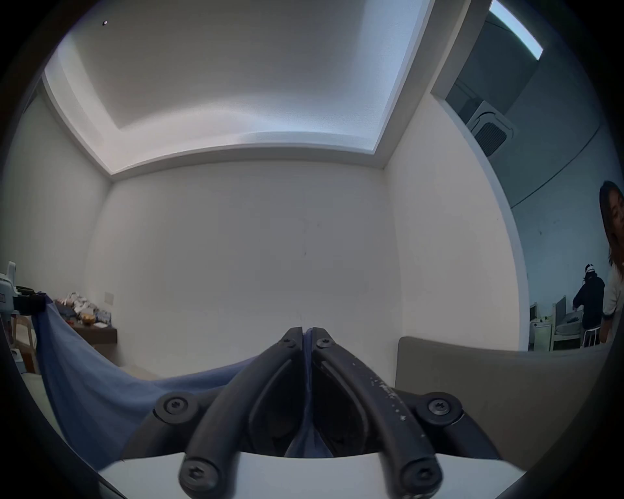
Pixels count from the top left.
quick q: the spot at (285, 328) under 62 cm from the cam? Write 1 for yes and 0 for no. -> 0
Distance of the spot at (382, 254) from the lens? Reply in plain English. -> About 122 cm from the camera.
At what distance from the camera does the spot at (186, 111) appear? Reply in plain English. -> Looks like 120 cm.
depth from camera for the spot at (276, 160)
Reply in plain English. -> Approximately 144 cm.
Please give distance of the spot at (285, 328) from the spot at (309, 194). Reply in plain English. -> 95 cm
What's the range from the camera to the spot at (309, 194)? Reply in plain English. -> Its depth is about 134 cm.
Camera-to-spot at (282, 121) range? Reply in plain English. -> It's about 145 cm away.
